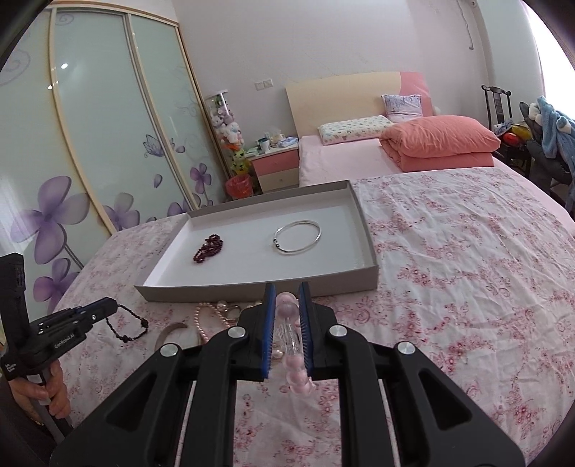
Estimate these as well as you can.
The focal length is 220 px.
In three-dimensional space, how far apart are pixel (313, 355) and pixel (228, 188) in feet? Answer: approx. 7.0 feet
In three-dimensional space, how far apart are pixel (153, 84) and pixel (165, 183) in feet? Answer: approx. 2.7 feet
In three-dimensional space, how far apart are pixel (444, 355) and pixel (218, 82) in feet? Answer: approx. 8.3 feet
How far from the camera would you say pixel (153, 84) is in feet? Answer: approx. 3.9 feet
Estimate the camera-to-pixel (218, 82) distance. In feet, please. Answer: approx. 6.0 feet
